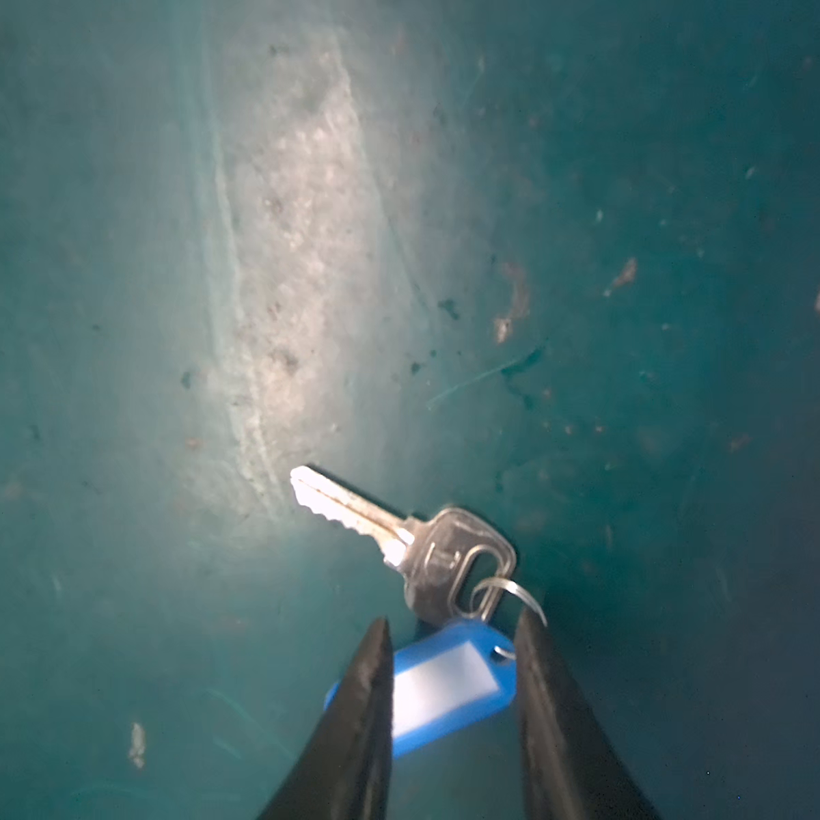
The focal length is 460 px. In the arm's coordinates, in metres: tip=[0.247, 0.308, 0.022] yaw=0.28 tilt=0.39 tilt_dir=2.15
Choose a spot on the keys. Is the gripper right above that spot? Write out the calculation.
Keys: at (440, 562)
Spot straight below the gripper: (445, 606)
Error right in the picture ~ -0.001 m
Error up in the picture ~ 0.010 m
Picture right, in the arm's axes = (cos(yaw), sin(yaw)) = (cos(0.28), sin(0.28)) = (0.961, 0.276)
Picture up, in the arm's axes = (-sin(yaw), cos(yaw)) = (-0.276, 0.961)
Move = error right * picture right + error up * picture up = -0.001 * (0.961, 0.276) + 0.010 * (-0.276, 0.961) = (-0.004, 0.009) m
Goal = tip + move = (0.247, 0.308) + (-0.004, 0.009) = (0.243, 0.317) m
Distance to move = sqrt((-0.004)**2 + 0.009**2) = 0.010 m
Lined up (within 0.02 m)? 0.010 < 0.02, so yes
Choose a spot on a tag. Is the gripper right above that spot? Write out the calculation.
Tag: at (447, 691)
Spot straight below the gripper: (445, 606)
Error right in the picture ~ 0.001 m
Error up in the picture ~ -0.016 m
Picture right, in the arm's axes = (cos(yaw), sin(yaw)) = (cos(0.28), sin(0.28)) = (0.961, 0.276)
Picture up, in the arm's axes = (-sin(yaw), cos(yaw)) = (-0.276, 0.961)
Move = error right * picture right + error up * picture up = 0.001 * (0.961, 0.276) + (-0.016) * (-0.276, 0.961) = (0.005, -0.015) m
Goal = tip + move = (0.247, 0.308) + (0.005, -0.015) = (0.252, 0.293) m
Distance to move = sqrt(0.005**2 + (-0.015)**2) = 0.016 m
Lined up (within 0.02 m)? 0.016 < 0.02, so yes
